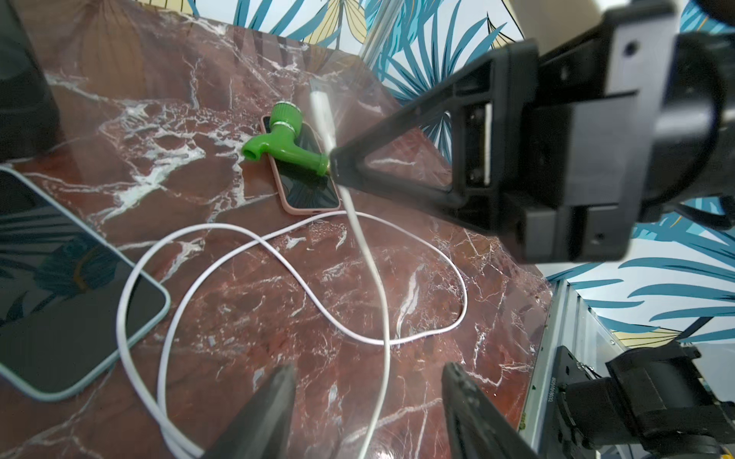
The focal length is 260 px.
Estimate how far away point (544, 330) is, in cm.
43.5
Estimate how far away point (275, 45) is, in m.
0.49
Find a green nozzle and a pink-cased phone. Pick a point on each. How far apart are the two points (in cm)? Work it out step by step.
Green nozzle: pixel (276, 142), depth: about 30.4 cm
Pink-cased phone: pixel (289, 207), depth: about 29.0 cm
Difference across the image: about 7.6 cm
Depth difference = 30.4 - 29.0 = 1.4 cm
Total distance = sqrt(difference across the image^2 + depth difference^2) = sqrt(7.6^2 + 1.4^2) = 7.7 cm
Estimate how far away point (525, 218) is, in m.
0.08
